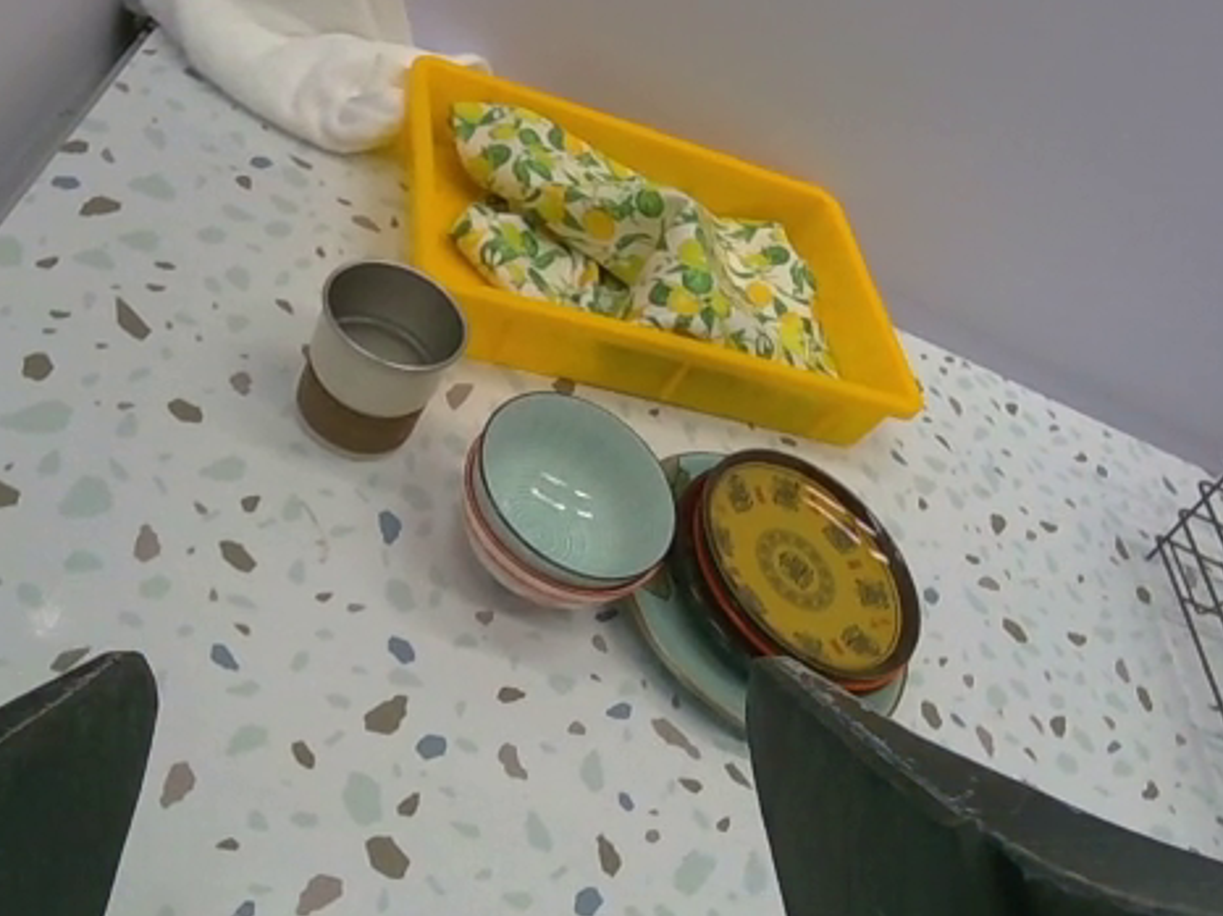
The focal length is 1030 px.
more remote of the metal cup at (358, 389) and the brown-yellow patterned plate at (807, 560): the brown-yellow patterned plate
